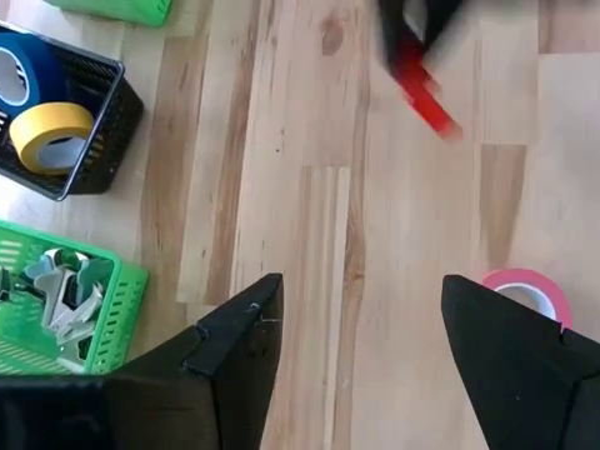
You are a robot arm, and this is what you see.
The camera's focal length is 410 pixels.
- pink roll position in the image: x=529, y=291
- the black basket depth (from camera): 32.6 centimeters
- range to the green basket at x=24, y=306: 34.5 centimeters
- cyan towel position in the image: cyan towel not found
